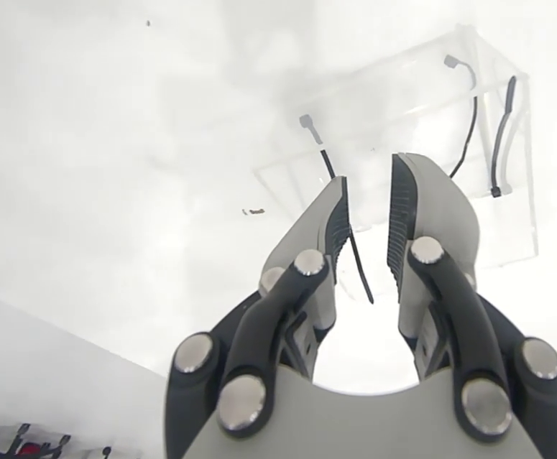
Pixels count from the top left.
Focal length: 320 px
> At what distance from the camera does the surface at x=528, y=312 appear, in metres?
0.229 m.
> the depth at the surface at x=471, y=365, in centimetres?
6.0 cm.
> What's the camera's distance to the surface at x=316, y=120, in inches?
5.5 in.
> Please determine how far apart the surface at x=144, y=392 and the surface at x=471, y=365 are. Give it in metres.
2.716 m.
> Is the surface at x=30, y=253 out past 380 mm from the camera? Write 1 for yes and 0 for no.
0
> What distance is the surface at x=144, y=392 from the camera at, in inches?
97.7 in.
